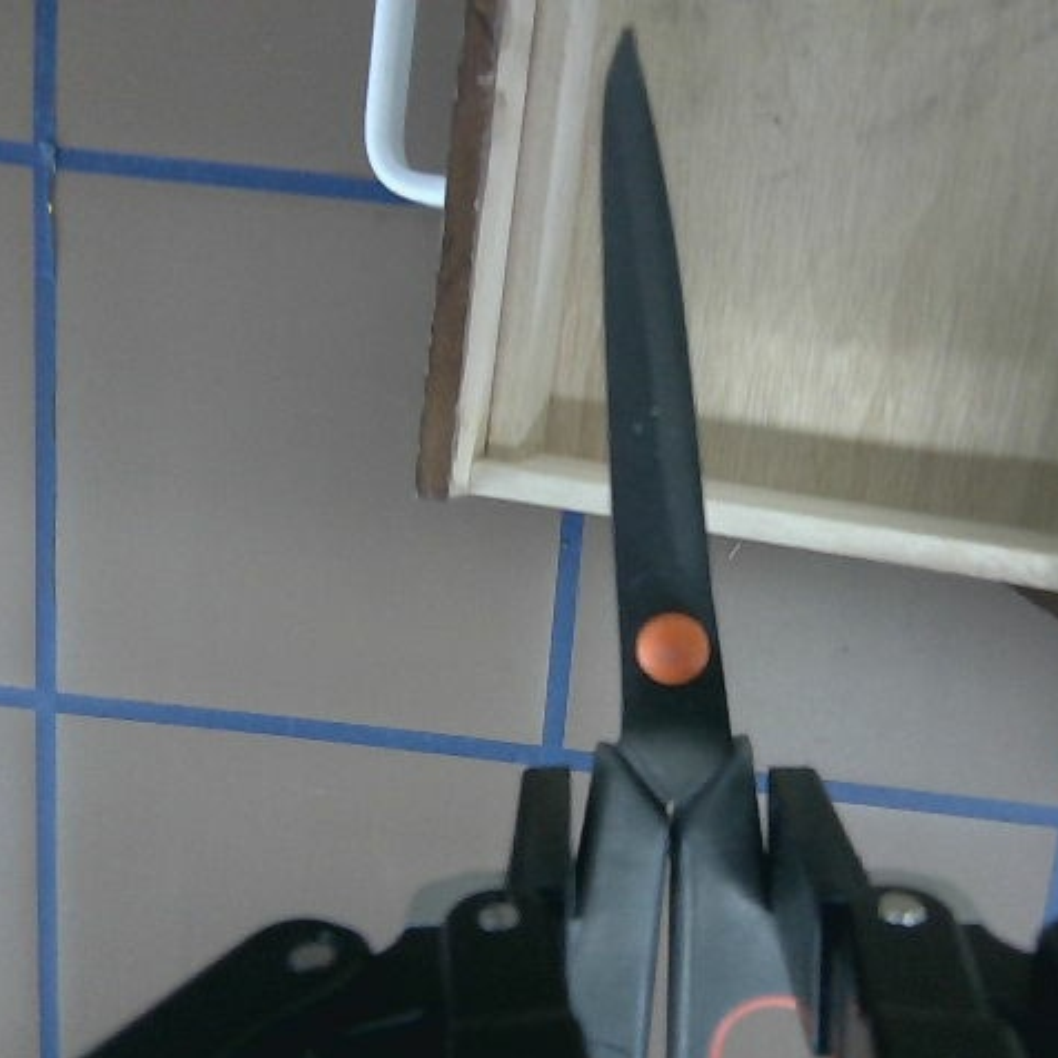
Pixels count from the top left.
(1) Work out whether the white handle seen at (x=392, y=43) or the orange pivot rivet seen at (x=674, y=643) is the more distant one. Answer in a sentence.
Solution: Ranking the white handle seen at (x=392, y=43) and the orange pivot rivet seen at (x=674, y=643) by depth, the farther comes out as the white handle.
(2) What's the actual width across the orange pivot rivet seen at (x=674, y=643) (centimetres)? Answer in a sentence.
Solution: From the image, the width of the orange pivot rivet seen at (x=674, y=643) is estimated at 1.1 cm.
